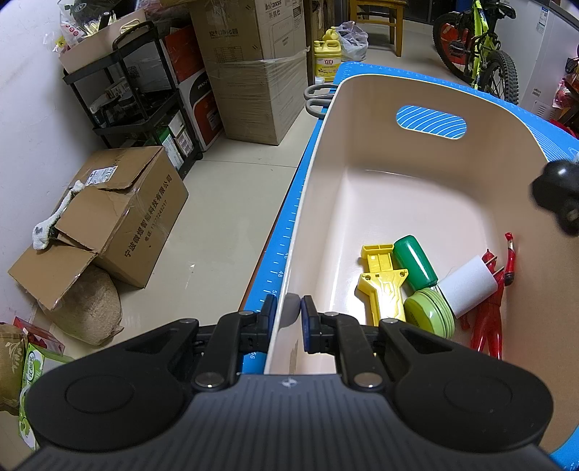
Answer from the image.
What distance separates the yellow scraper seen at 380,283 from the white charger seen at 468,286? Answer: 3.1 in.
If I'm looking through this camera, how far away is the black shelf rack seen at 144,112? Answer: 27.6 in.
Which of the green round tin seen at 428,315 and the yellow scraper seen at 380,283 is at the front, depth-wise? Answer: The green round tin.
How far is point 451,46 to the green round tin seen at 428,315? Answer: 73.3 in.
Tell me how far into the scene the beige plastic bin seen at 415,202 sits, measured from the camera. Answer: 11.1 in.
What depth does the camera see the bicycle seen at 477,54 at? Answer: 30.4 in.
